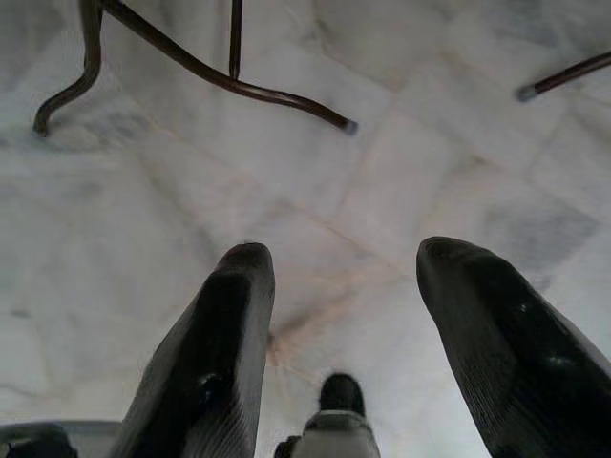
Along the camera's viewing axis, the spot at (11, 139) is 839 millimetres out.
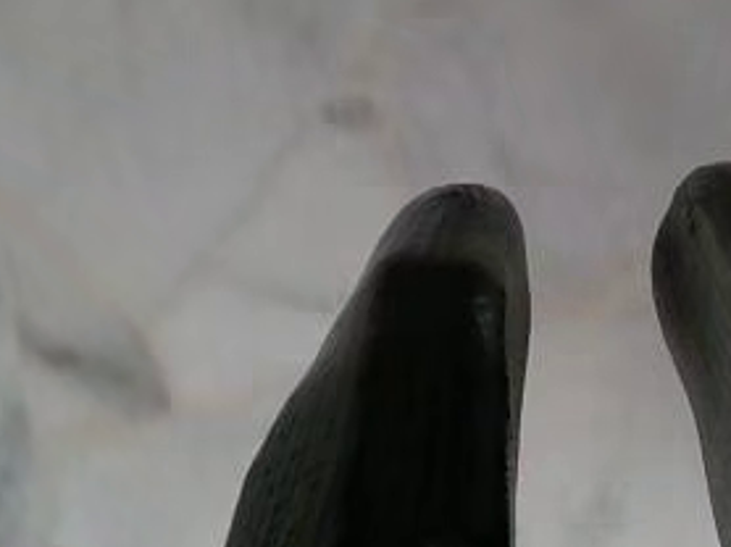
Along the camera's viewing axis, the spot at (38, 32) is 837 millimetres out.
